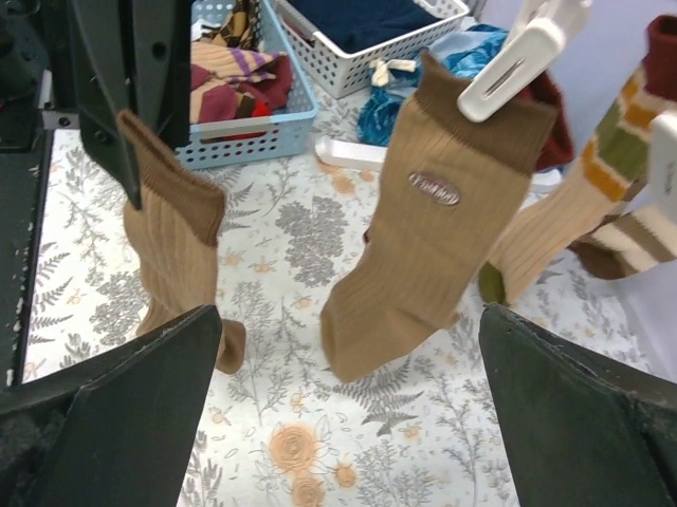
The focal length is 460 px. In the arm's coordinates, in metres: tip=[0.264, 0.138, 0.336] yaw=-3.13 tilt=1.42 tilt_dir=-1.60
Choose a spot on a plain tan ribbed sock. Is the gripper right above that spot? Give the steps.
Plain tan ribbed sock: pixel (172, 227)
Spot straight below the gripper: (270, 457)
Offset right in the image ≈ -0.070 m
Offset up in the image ≈ 0.060 m
Image right, in the arm's axes = (cos(yaw), sin(yaw)) = (cos(-3.13), sin(-3.13)) = (-1.000, -0.012)
Image up, in the arm's axes = (-sin(yaw), cos(yaw)) = (0.012, -1.000)
Move = offset right × image right + offset up × image up = -0.070 × (-1.000, -0.012) + 0.060 × (0.012, -1.000) = (0.071, -0.059) m
Target = tip + move = (0.264, 0.138) + (0.071, -0.059) = (0.335, 0.079) m
Distance to move = √(0.071² + (-0.059)²) = 0.092 m
Lined up (within 0.02 m)? 0.092 ≥ 0.02, so no
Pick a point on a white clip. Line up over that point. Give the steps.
White clip: pixel (549, 21)
Spot straight below the gripper: (270, 457)
Offset right in the image ≈ 0.053 m
Offset up in the image ≈ 0.080 m
Image right, in the arm's axes = (cos(yaw), sin(yaw)) = (cos(-3.13), sin(-3.13)) = (-1.000, -0.012)
Image up, in the arm's axes = (-sin(yaw), cos(yaw)) = (0.012, -1.000)
Move = offset right × image right + offset up × image up = 0.053 × (-1.000, -0.012) + 0.080 × (0.012, -1.000) = (-0.052, -0.081) m
Target = tip + move = (0.264, 0.138) + (-0.052, -0.081) = (0.212, 0.057) m
Distance to move = √((-0.052)² + (-0.081)²) = 0.096 m
Lined up before the move (within 0.02 m)? 0.096 ≥ 0.02, so no
